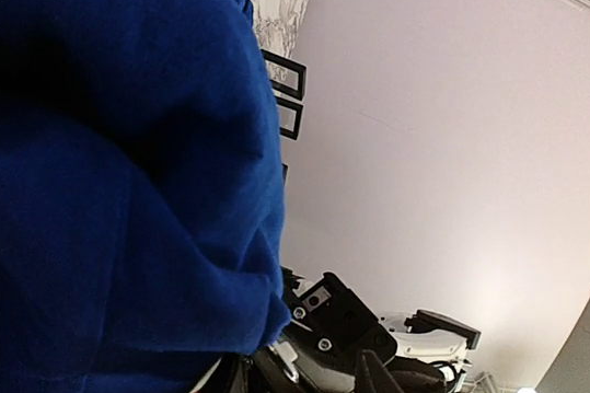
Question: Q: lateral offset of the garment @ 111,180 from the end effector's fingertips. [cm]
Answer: 3 centimeters to the left

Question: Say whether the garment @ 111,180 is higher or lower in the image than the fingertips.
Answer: higher

